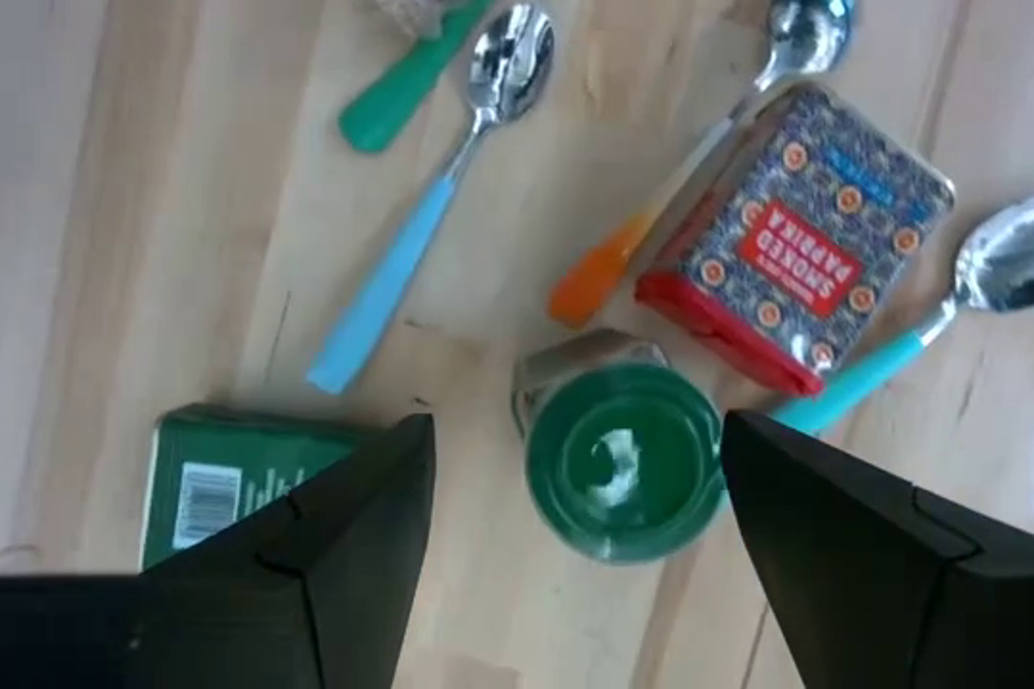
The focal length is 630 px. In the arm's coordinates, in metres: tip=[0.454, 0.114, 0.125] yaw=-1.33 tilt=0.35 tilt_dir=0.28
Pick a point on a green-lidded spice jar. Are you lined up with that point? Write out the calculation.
Green-lidded spice jar: pixel (623, 466)
Spot straight below the gripper: (586, 428)
Gap right in the image ≈ 0.007 m
Gap up in the image ≈ -0.008 m
Image right, in the arm's axes = (cos(yaw), sin(yaw)) = (cos(-1.33), sin(-1.33)) = (0.238, -0.971)
Image up, in the arm's axes = (-sin(yaw), cos(yaw)) = (0.971, 0.238)
Move = gap right × image right + gap up × image up = 0.007 × (0.238, -0.971) + (-0.008) × (0.971, 0.238) = (-0.006, -0.009) m
Target = tip + move = (0.454, 0.114) + (-0.006, -0.009) = (0.448, 0.105) m
Length of the move = √((-0.006)² + (-0.009)²) = 0.011 m
Lined up (within 0.02 m)? 0.011 < 0.02, so yes
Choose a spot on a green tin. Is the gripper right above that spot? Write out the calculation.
Green tin: pixel (230, 496)
Spot straight below the gripper: (586, 428)
Gap right in the image ≈ -0.114 m
Gap up in the image ≈ -0.035 m
Image right, in the arm's axes = (cos(yaw), sin(yaw)) = (cos(-1.33), sin(-1.33)) = (0.238, -0.971)
Image up, in the arm's axes = (-sin(yaw), cos(yaw)) = (0.971, 0.238)
Move = gap right × image right + gap up × image up = -0.114 × (0.238, -0.971) + (-0.035) × (0.971, 0.238) = (-0.061, 0.102) m
Target = tip + move = (0.454, 0.114) + (-0.061, 0.102) = (0.393, 0.216) m
Length of the move = √((-0.061)² + 0.102²) = 0.119 m
Lined up (within 0.02 m)? 0.119 ≥ 0.02, so no
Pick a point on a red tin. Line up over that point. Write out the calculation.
Red tin: pixel (801, 226)
Spot straight below the gripper: (586, 428)
Gap right in the image ≈ 0.071 m
Gap up in the image ≈ 0.054 m
Image right, in the arm's axes = (cos(yaw), sin(yaw)) = (cos(-1.33), sin(-1.33)) = (0.238, -0.971)
Image up, in the arm's axes = (-sin(yaw), cos(yaw)) = (0.971, 0.238)
Move = gap right × image right + gap up × image up = 0.071 × (0.238, -0.971) + 0.054 × (0.971, 0.238) = (0.069, -0.056) m
Target = tip + move = (0.454, 0.114) + (0.069, -0.056) = (0.523, 0.058) m
Length of the move = √(0.069² + (-0.056)²) = 0.089 m
Lined up to begin with (within 0.02 m)? 0.089 ≥ 0.02, so no
